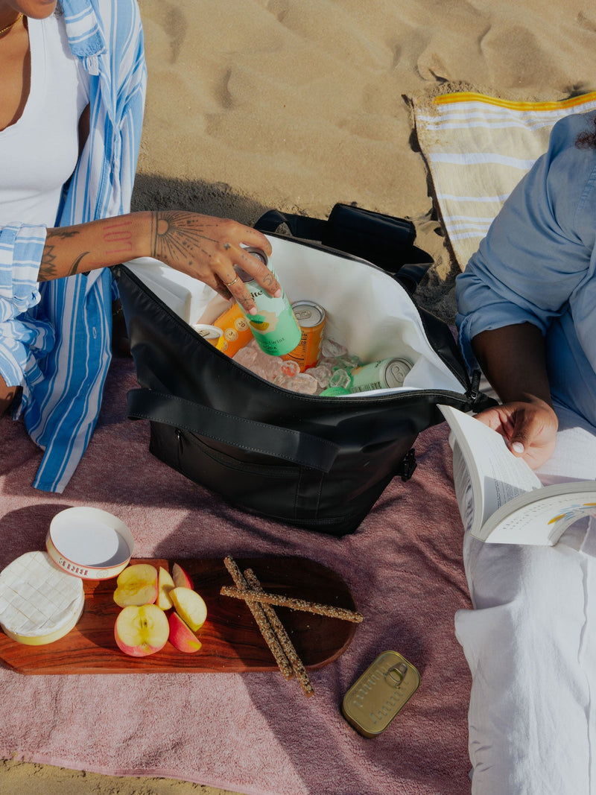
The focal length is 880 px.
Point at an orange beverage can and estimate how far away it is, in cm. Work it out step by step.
Location: (309, 333)
Opposite edges: (302, 371), (311, 300)
Span in the image = sqrt((311 - 302)^2 + (371 - 300)^2) = 72 px
Actual span ≈ 9.2 cm
Distance from the camera = focal length * actual span / span in the image = 880 * 9.2 / 72 = 112.4 cm
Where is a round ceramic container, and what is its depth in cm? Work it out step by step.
Location: (89, 543)
Opposite edges: (48, 531), (131, 554)
Span in the image = sqrt((131 - 48)^2 + (554 - 531)^2) = 86 px
Actual span ≈ 11.0 cm
Distance from the camera = focal length * actual span / span in the image = 880 * 11.0 / 86 = 112.6 cm
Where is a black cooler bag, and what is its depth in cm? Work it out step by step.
Location: (281, 422)
Opposite edges: (151, 431), (453, 342)
Span in the image = sqrt((453 - 151)^2 + (431 - 342)^2) = 315 px
Actual span ≈ 38.2 cm
Distance from the camera = focal length * actual span / span in the image = 880 * 38.2 / 315 = 106.7 cm
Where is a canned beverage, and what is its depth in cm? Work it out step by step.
Location: (270, 314)
Opposite edges: (246, 249), (284, 354)
Span in the image = sqrt((284 - 246)^2 + (354 - 249)^2) = 112 px
Actual span ≈ 13.0 cm
Distance from the camera = focal length * actual span / span in the image = 880 * 13.0 / 112 = 102.1 cm
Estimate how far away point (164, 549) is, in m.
1.186
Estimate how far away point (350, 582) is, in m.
1.193
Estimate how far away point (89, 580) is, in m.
1.107
